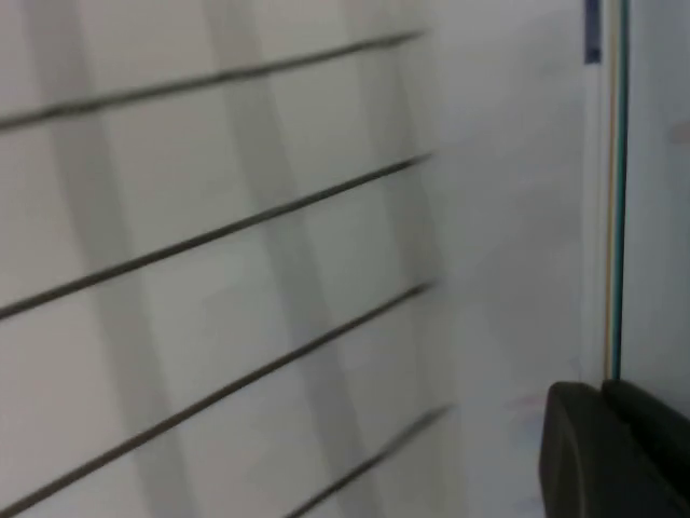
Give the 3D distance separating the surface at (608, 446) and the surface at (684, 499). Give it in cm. about 1.1 cm
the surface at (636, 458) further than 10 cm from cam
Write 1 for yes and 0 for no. 0
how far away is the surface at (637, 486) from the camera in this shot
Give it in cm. about 7.9 cm
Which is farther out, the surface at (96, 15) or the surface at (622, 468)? the surface at (96, 15)
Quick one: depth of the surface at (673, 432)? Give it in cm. about 9.1 cm
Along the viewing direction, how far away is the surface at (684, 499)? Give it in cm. about 7.8 cm
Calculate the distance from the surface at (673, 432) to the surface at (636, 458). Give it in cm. about 1.0 cm
